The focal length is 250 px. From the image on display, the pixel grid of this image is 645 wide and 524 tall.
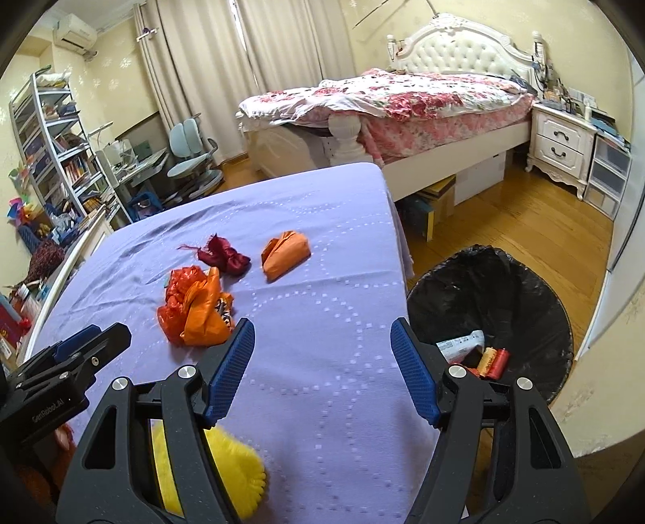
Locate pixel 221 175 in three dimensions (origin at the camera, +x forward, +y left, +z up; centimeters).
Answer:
(221.6, 101.2, 84.5)

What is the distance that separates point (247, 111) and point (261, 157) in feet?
1.430

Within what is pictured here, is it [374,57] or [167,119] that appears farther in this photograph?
[374,57]

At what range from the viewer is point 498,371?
278mm

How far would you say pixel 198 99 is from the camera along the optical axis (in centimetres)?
205.0

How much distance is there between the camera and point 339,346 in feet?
0.540

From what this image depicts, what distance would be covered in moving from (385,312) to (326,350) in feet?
0.165

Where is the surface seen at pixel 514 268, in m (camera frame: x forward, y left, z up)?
(0.312, -0.306, -0.012)

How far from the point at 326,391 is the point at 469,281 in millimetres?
315

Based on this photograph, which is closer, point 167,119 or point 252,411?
point 252,411

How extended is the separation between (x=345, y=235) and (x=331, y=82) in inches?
84.55

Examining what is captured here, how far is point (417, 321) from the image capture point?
1.085 ft

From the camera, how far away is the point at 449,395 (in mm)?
65

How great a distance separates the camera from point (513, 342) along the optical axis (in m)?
0.290

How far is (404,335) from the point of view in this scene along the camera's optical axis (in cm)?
9.9

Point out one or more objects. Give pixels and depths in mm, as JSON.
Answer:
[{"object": "bed", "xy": [403, 109], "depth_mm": 662}, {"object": "red bag", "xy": [177, 294], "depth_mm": 197}, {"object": "black-lined trash bin", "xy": [490, 319], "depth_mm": 339}]

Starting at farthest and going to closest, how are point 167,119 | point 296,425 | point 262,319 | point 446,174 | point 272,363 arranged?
point 167,119 > point 446,174 > point 262,319 > point 272,363 > point 296,425

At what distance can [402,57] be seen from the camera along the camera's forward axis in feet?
6.708
